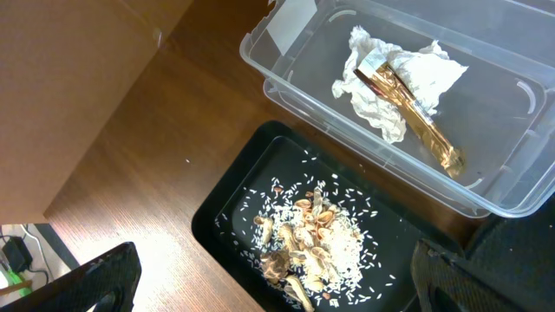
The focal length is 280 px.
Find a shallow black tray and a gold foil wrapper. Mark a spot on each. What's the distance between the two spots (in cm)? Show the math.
Shallow black tray: at (272, 155), depth ≈ 39.8 cm
Gold foil wrapper: at (384, 81), depth ≈ 32.4 cm
Offset in the image plane ≈ 15.6 cm
Depth offset = 39.8 - 32.4 = 7.4 cm
Straight-line distance = sqrt(offset in the image plane^2 + depth offset^2) = sqrt(15.6^2 + 7.4^2) = 17.3 cm
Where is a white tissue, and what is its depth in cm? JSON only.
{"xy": [428, 72], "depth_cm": 32.0}
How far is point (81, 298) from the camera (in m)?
0.07
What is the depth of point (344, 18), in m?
0.41
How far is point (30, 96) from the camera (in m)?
0.40
